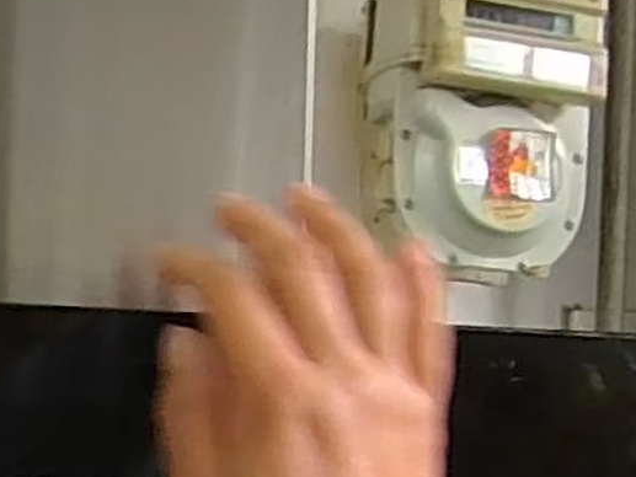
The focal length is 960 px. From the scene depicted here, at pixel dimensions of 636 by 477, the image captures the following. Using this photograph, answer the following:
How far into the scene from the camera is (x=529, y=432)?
62.81 inches

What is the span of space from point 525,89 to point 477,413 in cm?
109.4

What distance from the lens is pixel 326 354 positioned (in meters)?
0.301

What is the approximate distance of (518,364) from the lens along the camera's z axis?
63.04 inches

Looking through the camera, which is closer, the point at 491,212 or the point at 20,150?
the point at 491,212

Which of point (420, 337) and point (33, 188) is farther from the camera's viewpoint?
point (33, 188)

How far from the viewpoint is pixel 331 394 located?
0.292 meters

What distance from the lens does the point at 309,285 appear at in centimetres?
31.1

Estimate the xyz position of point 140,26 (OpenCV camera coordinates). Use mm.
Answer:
(-201, -240, 1084)

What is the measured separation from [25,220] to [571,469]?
91.9cm

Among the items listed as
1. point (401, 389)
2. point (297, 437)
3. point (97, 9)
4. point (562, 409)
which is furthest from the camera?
point (562, 409)

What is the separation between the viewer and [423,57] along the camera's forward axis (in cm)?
68.4

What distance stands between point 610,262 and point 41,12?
75.3 cm

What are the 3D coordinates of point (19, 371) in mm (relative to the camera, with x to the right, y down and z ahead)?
(-225, 100, 705)

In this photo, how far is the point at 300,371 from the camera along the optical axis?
0.291m

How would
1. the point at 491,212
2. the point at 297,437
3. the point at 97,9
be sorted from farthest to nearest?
the point at 97,9 → the point at 491,212 → the point at 297,437

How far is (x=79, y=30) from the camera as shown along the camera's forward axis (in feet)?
3.718

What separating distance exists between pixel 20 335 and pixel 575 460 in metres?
1.046

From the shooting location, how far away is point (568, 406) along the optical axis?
1508 mm

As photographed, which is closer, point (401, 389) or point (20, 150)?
point (401, 389)

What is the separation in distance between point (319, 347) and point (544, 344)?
4.268 feet

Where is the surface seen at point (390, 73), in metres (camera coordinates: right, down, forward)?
(0.052, -0.120, 0.710)
